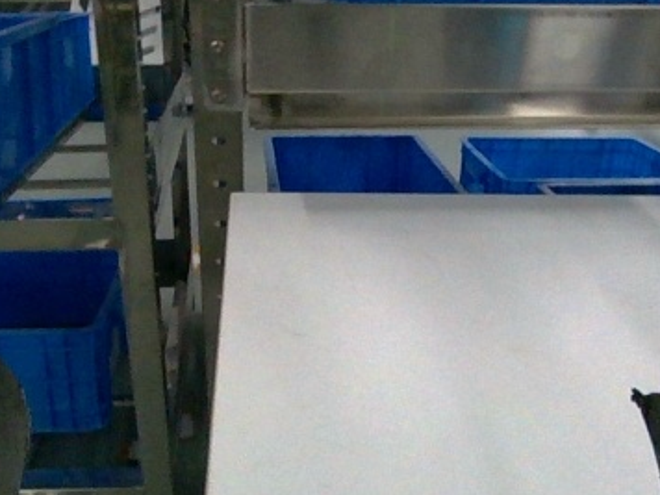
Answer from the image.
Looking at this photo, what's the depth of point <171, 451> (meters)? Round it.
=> I'd say 0.97 m.
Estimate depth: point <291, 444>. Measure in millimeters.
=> Looks like 428 mm.
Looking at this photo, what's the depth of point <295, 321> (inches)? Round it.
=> Maybe 21 in.
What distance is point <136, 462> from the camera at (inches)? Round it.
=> Roughly 48 in.
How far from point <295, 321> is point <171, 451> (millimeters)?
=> Approximately 525 mm.
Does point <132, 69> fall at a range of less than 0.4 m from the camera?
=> no
